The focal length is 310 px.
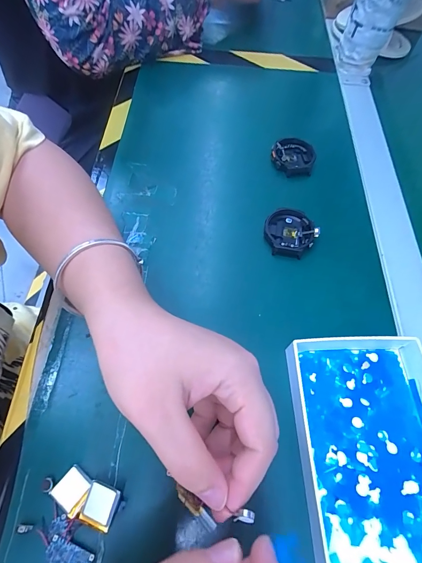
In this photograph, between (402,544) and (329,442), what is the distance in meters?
0.066

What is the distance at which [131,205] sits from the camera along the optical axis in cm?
31.8

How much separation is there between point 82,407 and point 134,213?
183 mm

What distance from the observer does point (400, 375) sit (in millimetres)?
249

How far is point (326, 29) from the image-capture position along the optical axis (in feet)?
1.709

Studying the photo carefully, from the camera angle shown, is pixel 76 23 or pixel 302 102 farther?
pixel 302 102

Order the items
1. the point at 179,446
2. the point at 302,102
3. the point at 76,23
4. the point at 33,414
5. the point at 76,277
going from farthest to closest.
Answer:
the point at 302,102 > the point at 76,23 > the point at 33,414 > the point at 76,277 > the point at 179,446

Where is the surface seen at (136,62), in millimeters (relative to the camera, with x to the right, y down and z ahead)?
(-103, -300, 419)

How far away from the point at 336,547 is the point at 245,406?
12.8cm

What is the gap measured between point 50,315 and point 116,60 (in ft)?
1.149

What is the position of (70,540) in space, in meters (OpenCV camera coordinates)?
(-0.088, 0.162, 0.194)

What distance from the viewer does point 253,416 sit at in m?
0.152

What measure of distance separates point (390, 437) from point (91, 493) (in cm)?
21.0

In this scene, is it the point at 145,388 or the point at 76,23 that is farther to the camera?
the point at 76,23

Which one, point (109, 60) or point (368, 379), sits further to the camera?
point (109, 60)

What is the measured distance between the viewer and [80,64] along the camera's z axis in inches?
15.65

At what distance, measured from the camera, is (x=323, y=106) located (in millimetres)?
458

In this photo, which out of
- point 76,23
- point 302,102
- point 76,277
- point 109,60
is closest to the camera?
point 76,277

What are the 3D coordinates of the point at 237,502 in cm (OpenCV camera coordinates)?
(1.3, 10.6, 14.9)

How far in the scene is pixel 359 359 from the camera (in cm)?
25.3

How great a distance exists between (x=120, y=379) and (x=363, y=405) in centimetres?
18.6

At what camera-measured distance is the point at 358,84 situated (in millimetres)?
430

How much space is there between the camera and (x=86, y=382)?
0.792 ft
